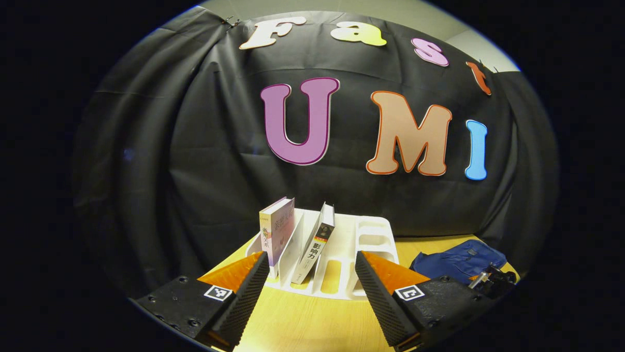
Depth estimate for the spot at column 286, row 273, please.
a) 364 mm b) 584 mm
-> a)
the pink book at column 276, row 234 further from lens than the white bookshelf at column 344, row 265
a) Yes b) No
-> b)
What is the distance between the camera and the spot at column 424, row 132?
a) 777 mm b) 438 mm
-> b)
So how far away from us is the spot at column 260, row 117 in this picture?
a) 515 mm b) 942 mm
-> a)
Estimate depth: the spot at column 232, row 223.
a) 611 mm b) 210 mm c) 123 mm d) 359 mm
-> a)
